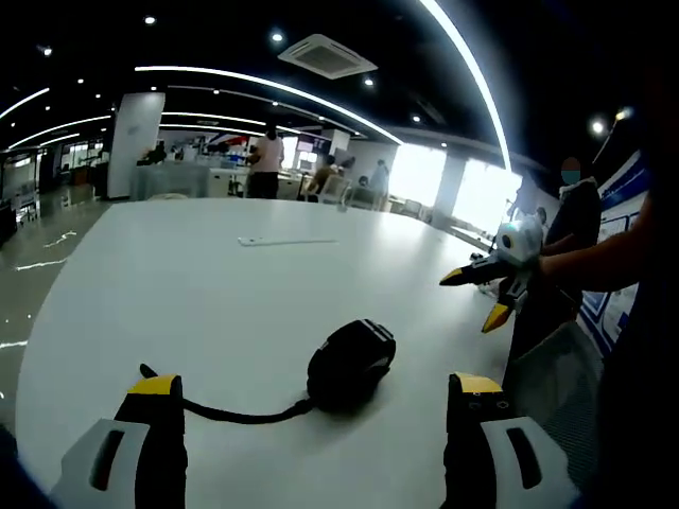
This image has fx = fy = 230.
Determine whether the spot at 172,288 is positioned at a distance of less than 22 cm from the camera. No
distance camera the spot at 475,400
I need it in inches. 2.6 in
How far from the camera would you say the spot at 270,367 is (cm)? 22.7 cm
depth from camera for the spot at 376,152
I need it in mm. 5741 mm
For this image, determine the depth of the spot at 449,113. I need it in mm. 3006 mm
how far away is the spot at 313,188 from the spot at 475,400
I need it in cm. 338.2 cm
